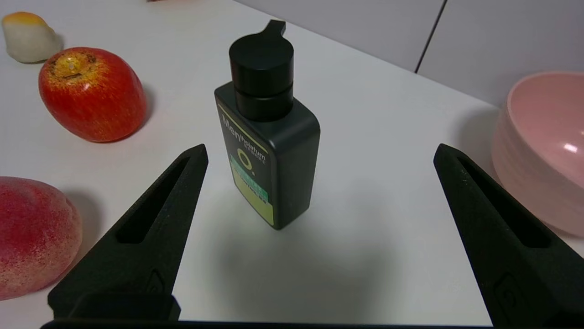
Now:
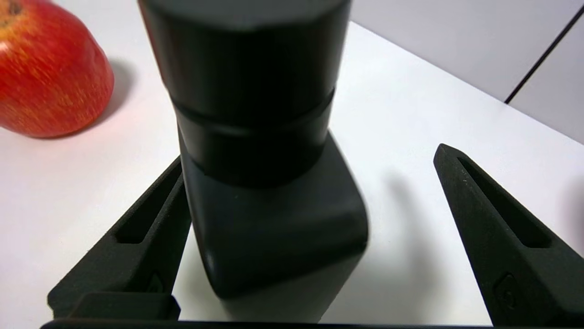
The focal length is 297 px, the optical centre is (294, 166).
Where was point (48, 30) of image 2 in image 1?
[113, 69]
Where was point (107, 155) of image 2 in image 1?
[155, 146]
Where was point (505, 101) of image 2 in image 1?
[415, 71]
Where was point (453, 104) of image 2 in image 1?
[381, 79]
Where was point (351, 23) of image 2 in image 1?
[302, 30]
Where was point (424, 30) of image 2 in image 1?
[354, 30]
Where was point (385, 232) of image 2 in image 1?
[345, 162]
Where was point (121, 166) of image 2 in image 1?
[167, 151]
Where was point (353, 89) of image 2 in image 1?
[311, 79]
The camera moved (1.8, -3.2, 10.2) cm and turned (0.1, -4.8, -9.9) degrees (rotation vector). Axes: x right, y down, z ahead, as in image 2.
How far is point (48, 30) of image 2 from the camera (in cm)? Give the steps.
Same point in image 1: (113, 69)
Lens distortion: small
Corrected for the turn = (113, 69) rotated by (-0.1, 4.8, 9.9) degrees = (164, 47)
Shift in x = 164 - 48 = 116 px
Pixels from centre = 164 - 294 = -130 px
Depth = (focal length * move right - pixels from centre * move ahead) / shift = (297 * 1.8 - (-130) * 10.2) / 116 = (534.6 - (-1326)) / 116 = 1860.6 / 116 = 16.0 cm
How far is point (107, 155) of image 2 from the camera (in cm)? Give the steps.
Same point in image 1: (155, 146)
Lens distortion: small
Corrected for the turn = (155, 146) rotated by (-0.1, 4.8, 9.9) degrees = (189, 126)
Shift in x = 189 - 107 = 82 px
Pixels from centre = 189 - 294 = -105 px
Depth = (focal length * move right - pixels from centre * move ahead) / shift = (297 * 1.8 - (-105) * 10.2) / 82 = (534.6 - (-1071)) / 82 = 1605.6 / 82 = 19.6 cm
